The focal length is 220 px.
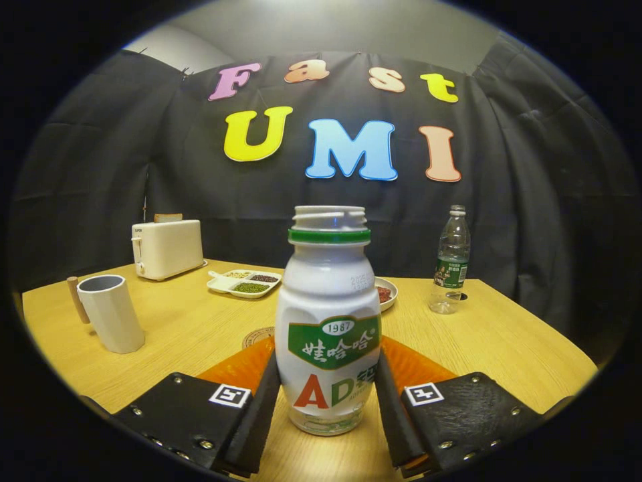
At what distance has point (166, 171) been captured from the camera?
0.798 meters

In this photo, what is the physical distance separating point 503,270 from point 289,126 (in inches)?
41.93

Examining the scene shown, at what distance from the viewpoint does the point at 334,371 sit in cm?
8.6

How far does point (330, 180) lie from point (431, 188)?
0.363m

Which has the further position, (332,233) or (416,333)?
(416,333)

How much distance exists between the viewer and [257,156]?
0.757 meters

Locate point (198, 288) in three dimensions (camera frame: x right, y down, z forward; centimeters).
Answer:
(-28.2, 12.0, 43.5)

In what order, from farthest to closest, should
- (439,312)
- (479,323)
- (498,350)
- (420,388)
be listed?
(439,312) → (479,323) → (498,350) → (420,388)

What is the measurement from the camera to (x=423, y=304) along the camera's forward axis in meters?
0.387

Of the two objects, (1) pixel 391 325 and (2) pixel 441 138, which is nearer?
(1) pixel 391 325

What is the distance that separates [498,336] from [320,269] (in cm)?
33.2

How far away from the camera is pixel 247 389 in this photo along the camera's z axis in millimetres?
66

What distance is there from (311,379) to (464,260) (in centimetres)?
35.6

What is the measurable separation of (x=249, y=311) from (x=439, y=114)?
1002 millimetres

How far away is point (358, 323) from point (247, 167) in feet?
2.713

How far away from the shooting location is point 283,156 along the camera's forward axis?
748 mm

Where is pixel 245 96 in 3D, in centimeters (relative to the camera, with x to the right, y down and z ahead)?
(-34.7, -75.8, 74.1)

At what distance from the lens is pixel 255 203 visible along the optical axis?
2.538 feet

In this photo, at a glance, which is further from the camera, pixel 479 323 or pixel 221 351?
pixel 479 323

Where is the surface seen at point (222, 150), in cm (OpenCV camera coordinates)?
(-40.8, -42.8, 77.0)

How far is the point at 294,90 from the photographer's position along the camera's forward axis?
720mm

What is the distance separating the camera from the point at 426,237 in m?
0.713

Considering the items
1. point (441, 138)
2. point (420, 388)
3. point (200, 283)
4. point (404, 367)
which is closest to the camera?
point (420, 388)
